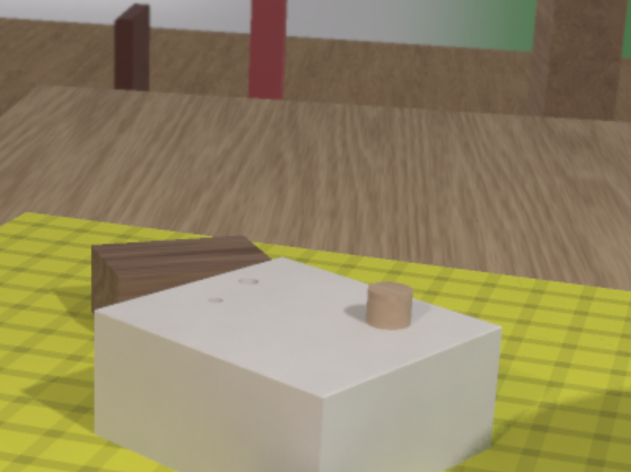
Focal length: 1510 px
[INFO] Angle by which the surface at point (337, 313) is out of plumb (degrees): 90 degrees
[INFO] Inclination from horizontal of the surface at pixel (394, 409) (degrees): 90 degrees
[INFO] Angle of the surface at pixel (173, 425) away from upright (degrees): 0 degrees
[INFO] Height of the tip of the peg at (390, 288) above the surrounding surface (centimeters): 1 centimetre
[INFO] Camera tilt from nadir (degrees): 74 degrees
